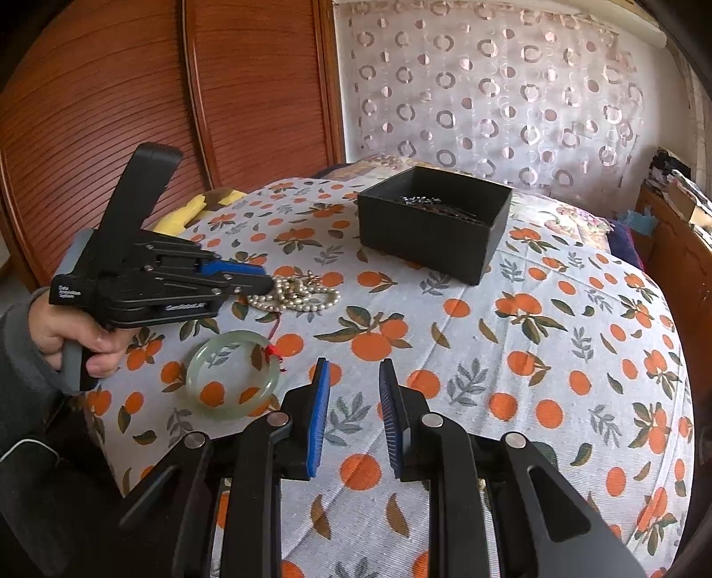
<question>depth of the spot at pixel (548, 110)
Report lengths in metres.</question>
<answer>I'd estimate 1.164 meters.</answer>
<question>Along the viewing direction, how far away is the spot at pixel (543, 435) in metres?</question>
<answer>0.119 meters from the camera.</answer>
<question>Is the spot at pixel (377, 98) or is the spot at pixel (184, 149) the farther one from the camera?</question>
<answer>The spot at pixel (377, 98), I'd say.</answer>
<question>Give the depth of the spot at pixel (419, 122) relative to the camera. Report lengths in metres.</question>
<answer>Around 1.752 meters.</answer>
